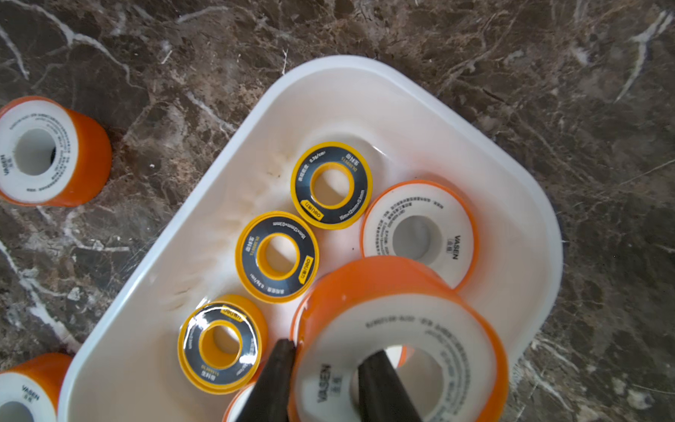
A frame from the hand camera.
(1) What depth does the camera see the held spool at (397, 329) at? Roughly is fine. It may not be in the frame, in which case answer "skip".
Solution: Approx. 8 cm.
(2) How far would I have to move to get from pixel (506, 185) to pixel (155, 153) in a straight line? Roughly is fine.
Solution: Approx. 23 cm.
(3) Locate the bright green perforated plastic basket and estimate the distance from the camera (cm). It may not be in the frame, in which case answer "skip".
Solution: skip
